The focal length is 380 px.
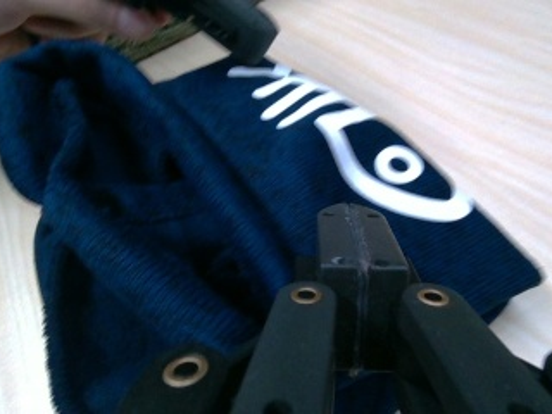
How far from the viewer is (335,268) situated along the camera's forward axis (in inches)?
3.00

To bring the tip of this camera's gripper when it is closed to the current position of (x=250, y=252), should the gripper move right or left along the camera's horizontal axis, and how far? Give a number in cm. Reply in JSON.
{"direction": "left", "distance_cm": 2.7}

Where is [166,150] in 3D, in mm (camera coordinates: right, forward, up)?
(-48, 171, 25)

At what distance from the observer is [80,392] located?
5.95 inches

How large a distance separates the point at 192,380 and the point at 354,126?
0.442ft

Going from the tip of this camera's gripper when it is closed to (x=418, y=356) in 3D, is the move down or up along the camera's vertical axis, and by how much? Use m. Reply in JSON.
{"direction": "down", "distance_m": 0.018}

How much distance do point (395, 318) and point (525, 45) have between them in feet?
0.969

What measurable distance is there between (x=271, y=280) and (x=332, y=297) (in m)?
0.053

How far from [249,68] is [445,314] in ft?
0.620

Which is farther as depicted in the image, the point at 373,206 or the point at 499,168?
the point at 499,168

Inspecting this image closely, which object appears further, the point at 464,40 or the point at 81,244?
the point at 464,40

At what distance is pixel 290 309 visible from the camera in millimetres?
66

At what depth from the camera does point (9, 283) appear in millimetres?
225

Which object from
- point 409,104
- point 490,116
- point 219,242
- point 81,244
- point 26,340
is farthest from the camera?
point 409,104

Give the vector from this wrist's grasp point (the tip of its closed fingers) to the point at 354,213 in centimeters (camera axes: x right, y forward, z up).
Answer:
(0.4, 0.0, 0.5)

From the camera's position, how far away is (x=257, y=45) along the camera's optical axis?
0.667 feet

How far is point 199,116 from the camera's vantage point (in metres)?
0.186

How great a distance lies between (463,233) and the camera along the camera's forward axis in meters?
0.142

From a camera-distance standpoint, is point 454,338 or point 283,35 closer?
point 454,338

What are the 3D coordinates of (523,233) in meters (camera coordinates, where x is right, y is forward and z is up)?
(0.126, 0.179, -0.014)

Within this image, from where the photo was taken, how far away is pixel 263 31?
19.9cm

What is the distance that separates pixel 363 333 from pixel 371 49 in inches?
10.93

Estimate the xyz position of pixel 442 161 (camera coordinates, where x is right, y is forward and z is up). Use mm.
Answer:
(100, 216, 27)

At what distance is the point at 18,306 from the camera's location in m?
0.215

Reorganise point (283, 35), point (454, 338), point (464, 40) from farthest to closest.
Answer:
1. point (283, 35)
2. point (464, 40)
3. point (454, 338)

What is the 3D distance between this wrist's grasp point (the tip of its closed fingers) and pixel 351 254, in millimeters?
31

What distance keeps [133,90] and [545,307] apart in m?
0.209
